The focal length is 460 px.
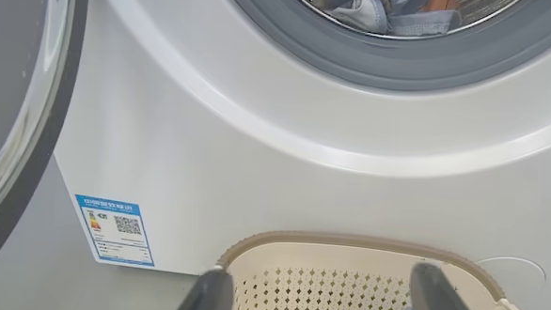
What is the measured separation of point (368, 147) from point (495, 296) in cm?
18.4

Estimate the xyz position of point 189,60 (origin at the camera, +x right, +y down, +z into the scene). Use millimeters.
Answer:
(-67, -74, 386)

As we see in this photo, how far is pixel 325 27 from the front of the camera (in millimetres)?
390

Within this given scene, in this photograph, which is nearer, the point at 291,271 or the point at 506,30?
the point at 506,30

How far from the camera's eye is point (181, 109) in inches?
15.68

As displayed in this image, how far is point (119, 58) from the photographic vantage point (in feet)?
1.24

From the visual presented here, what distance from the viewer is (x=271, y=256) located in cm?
45.5

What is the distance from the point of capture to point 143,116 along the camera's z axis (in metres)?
0.41

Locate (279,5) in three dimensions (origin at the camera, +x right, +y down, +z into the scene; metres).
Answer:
(0.004, -0.114, 0.368)

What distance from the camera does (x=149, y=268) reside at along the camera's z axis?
535mm

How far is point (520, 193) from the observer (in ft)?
1.30

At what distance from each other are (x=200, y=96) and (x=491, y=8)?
248 mm

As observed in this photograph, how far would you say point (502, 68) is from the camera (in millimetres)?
347

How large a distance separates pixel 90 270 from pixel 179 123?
26.4 cm

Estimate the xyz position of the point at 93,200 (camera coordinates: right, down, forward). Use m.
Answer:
(-0.179, 0.047, 0.481)

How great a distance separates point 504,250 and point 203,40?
1.137ft

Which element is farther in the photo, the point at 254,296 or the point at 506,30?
the point at 254,296

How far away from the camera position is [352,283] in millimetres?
477

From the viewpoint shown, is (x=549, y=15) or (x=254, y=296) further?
(x=254, y=296)

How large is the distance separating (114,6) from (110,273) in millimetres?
332

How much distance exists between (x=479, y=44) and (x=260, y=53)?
16.9cm
